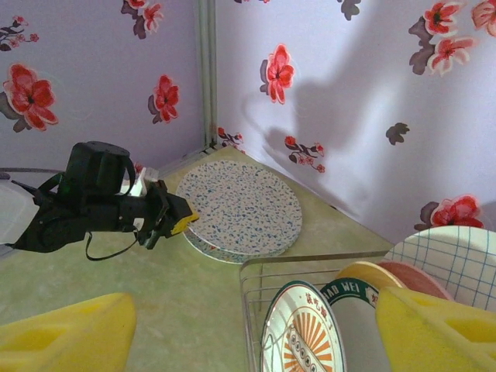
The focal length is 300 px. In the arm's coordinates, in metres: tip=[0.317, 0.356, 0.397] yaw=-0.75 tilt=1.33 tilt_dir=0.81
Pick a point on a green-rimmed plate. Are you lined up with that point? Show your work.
Green-rimmed plate: pixel (350, 294)
Where the gripper would land if lowered straight down: below the picture
Offset right in the picture ~ 0.135 m
Offset up in the picture ~ 0.160 m
Picture right, in the arm's axes = (cos(yaw), sin(yaw)) = (cos(-0.75), sin(-0.75)) = (0.732, -0.682)
Picture up, in the arm's axes = (-sin(yaw), cos(yaw)) = (0.682, 0.732)
Move = offset right * picture right + offset up * picture up = 0.135 * (0.732, -0.682) + 0.160 * (0.682, 0.732) = (0.208, 0.025) m
Target = tip + move = (0.317, 0.356) + (0.208, 0.025) = (0.525, 0.381) m
Length of the move = sqrt(0.208**2 + 0.025**2) = 0.209 m
Lined up (within 0.02 m)? 0.209 >= 0.02, so no
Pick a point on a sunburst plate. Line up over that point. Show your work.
Sunburst plate: pixel (301, 333)
Where the gripper would land if lowered straight down: below the picture
Offset right in the picture ~ 0.072 m
Offset up in the picture ~ 0.121 m
Picture right, in the arm's axes = (cos(yaw), sin(yaw)) = (cos(-0.75), sin(-0.75)) = (0.732, -0.682)
Picture up, in the arm's axes = (-sin(yaw), cos(yaw)) = (0.682, 0.732)
Move = offset right * picture right + offset up * picture up = 0.072 * (0.732, -0.682) + 0.121 * (0.682, 0.732) = (0.135, 0.039) m
Target = tip + move = (0.317, 0.356) + (0.135, 0.039) = (0.452, 0.395) m
Length of the move = sqrt(0.135**2 + 0.039**2) = 0.141 m
Lined up to begin with (within 0.02 m)? 0.141 >= 0.02, so no
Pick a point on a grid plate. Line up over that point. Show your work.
Grid plate: pixel (457, 256)
Where the gripper would land if lowered straight down: below the picture
Offset right in the picture ~ 0.259 m
Offset up in the picture ~ 0.180 m
Picture right, in the arm's axes = (cos(yaw), sin(yaw)) = (cos(-0.75), sin(-0.75)) = (0.732, -0.682)
Picture up, in the arm's axes = (-sin(yaw), cos(yaw)) = (0.682, 0.732)
Move = offset right * picture right + offset up * picture up = 0.259 * (0.732, -0.682) + 0.180 * (0.682, 0.732) = (0.312, -0.045) m
Target = tip + move = (0.317, 0.356) + (0.312, -0.045) = (0.629, 0.311) m
Length of the move = sqrt(0.312**2 + (-0.045)**2) = 0.315 m
Lined up to begin with (within 0.02 m)? 0.315 >= 0.02, so no
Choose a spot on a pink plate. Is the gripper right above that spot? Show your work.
Pink plate: pixel (422, 278)
Where the gripper would land if lowered straight down: below the picture
Offset right in the picture ~ 0.190 m
Offset up in the picture ~ 0.138 m
Picture right, in the arm's axes = (cos(yaw), sin(yaw)) = (cos(-0.75), sin(-0.75)) = (0.732, -0.682)
Picture up, in the arm's axes = (-sin(yaw), cos(yaw)) = (0.682, 0.732)
Move = offset right * picture right + offset up * picture up = 0.190 * (0.732, -0.682) + 0.138 * (0.682, 0.732) = (0.233, -0.029) m
Target = tip + move = (0.317, 0.356) + (0.233, -0.029) = (0.550, 0.327) m
Length of the move = sqrt(0.233**2 + (-0.029)**2) = 0.235 m
Lined up (within 0.02 m)? 0.235 >= 0.02, so no
